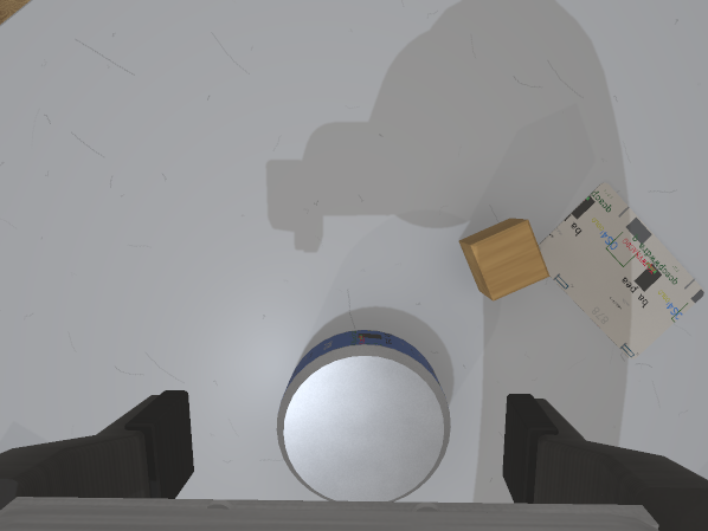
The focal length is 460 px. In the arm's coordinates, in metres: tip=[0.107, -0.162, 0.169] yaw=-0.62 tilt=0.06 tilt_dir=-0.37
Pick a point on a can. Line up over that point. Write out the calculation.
Can: at (364, 419)
Where the gripper would land: (354, 320)
Offset right in the picture: about 0.005 m
Offset up in the picture: about -0.040 m
Picture right, in the arm's axes = (cos(yaw), sin(yaw)) = (cos(-0.62), sin(-0.62)) = (0.814, -0.581)
Picture up, in the arm's axes = (-sin(yaw), cos(yaw)) = (0.581, 0.814)
Move = offset right * picture right + offset up * picture up = 0.005 * (0.814, -0.581) + (-0.040) * (0.581, 0.814) = (-0.019, -0.035) m
Goal = tip + move = (0.107, -0.162) + (-0.019, -0.035) = (0.088, -0.197) m
Length of the move = sqrt((-0.019)^2 + (-0.035)^2) = 0.040 m
Lined up before moving (within 0.02 m)? 0.040 >= 0.02, so no
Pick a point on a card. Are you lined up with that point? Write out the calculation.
Card: at (618, 271)
Where the gripper would land: (354, 320)
Offset right in the picture: about 0.142 m
Offset up in the picture: about 0.026 m
Picture right, in the arm's axes = (cos(yaw), sin(yaw)) = (cos(-0.62), sin(-0.62)) = (0.814, -0.581)
Picture up, in the arm's axes = (-sin(yaw), cos(yaw)) = (0.581, 0.814)
Move = offset right * picture right + offset up * picture up = 0.142 * (0.814, -0.581) + 0.026 * (0.581, 0.814) = (0.131, -0.061) m
Goal = tip + move = (0.107, -0.162) + (0.131, -0.061) = (0.238, -0.223) m
Length of the move = sqrt(0.131^2 + (-0.061)^2) = 0.145 m
Lined up (within 0.02 m)? 0.145 >= 0.02, so no
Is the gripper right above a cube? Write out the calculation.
Cube: at (504, 258)
Where the gripper would land: (354, 320)
Offset right in the picture: about 0.071 m
Offset up in the picture: about 0.037 m
Picture right, in the arm's axes = (cos(yaw), sin(yaw)) = (cos(-0.62), sin(-0.62)) = (0.814, -0.581)
Picture up, in the arm's axes = (-sin(yaw), cos(yaw)) = (0.581, 0.814)
Move = offset right * picture right + offset up * picture up = 0.071 * (0.814, -0.581) + 0.037 * (0.581, 0.814) = (0.079, -0.011) m
Goal = tip + move = (0.107, -0.162) + (0.079, -0.011) = (0.186, -0.173) m
Length of the move = sqrt(0.079^2 + (-0.011)^2) = 0.080 m
Lined up (within 0.02 m)? 0.080 >= 0.02, so no
